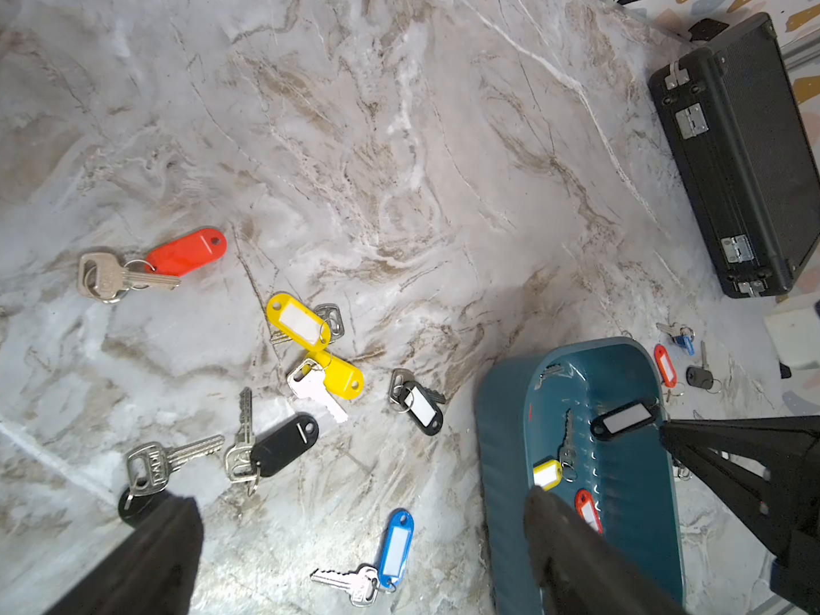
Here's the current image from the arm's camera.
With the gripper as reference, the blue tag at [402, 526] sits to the right.
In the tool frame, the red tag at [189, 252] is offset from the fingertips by 108 mm left, 3 mm up and 161 mm forward.
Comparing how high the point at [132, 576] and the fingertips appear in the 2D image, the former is lower.
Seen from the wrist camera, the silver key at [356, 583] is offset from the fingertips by 5 mm left.
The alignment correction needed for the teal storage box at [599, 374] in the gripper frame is 224 mm right and 138 mm down.
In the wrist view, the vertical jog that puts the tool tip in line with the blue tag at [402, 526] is 180 mm down.
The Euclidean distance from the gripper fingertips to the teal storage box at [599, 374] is 351 mm.
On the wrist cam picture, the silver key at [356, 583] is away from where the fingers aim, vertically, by 199 mm down.
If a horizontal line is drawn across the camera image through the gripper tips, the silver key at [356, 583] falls below it.
